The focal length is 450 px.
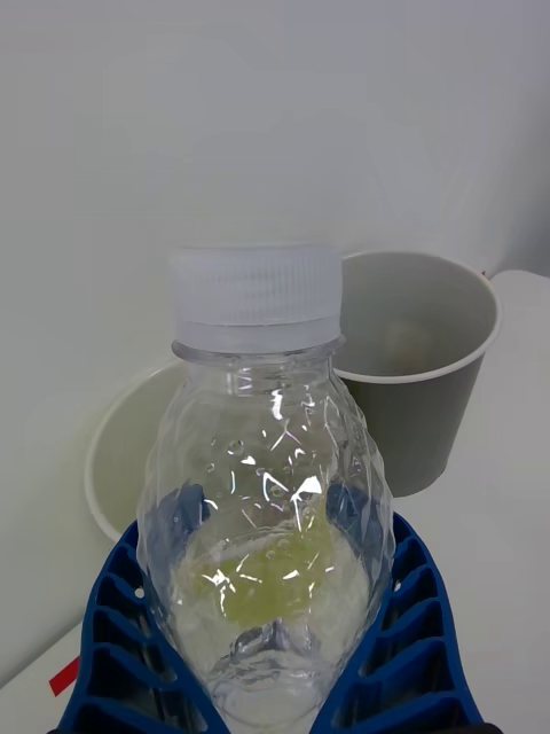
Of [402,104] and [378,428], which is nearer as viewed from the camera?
[378,428]

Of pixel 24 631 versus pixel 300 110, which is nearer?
pixel 300 110

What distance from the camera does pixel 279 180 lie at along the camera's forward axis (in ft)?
1.394

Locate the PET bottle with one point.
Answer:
[262,494]

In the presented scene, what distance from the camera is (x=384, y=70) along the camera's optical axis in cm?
44.6

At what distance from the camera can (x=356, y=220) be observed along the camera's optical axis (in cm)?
51.6

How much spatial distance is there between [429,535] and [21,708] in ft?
1.495

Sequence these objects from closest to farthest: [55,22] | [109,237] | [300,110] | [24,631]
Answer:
[55,22] < [109,237] < [300,110] < [24,631]

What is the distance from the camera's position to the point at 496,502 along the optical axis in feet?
1.681

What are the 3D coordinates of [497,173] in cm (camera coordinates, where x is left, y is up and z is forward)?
(-34.1, 29.7, 67.9)

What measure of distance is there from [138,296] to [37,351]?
0.089 m

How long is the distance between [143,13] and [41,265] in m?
0.184

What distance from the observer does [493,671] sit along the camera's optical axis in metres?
0.400

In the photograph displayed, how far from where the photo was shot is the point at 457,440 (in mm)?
585

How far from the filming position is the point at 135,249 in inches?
14.11

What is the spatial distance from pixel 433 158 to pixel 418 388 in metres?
0.344

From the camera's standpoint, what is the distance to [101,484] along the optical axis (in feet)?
1.182

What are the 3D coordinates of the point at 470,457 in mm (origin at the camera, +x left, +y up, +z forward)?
(-247, -110, 563)
